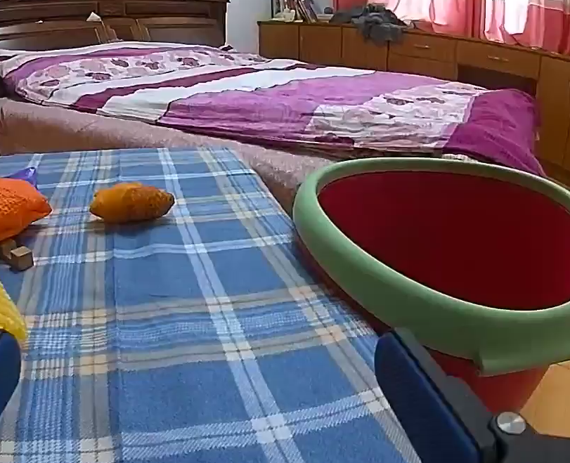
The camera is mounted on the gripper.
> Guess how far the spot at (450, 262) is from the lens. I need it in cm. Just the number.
42.5
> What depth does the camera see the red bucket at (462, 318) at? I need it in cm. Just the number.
20.4
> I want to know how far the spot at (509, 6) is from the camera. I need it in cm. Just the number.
261.3
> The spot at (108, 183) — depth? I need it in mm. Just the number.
388
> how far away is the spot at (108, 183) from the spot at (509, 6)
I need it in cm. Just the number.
334.3
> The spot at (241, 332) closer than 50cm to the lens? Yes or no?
Yes.
